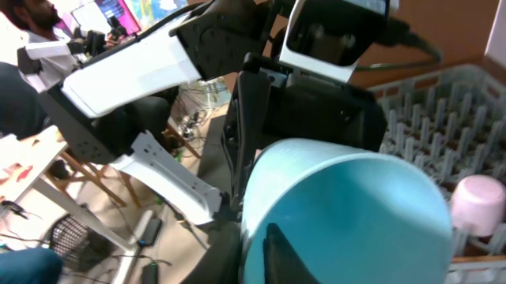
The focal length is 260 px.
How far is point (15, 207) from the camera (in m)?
1.10
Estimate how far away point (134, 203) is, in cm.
216.1
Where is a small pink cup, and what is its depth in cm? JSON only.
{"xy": [478, 207], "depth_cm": 40.1}
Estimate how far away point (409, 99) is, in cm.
68.2
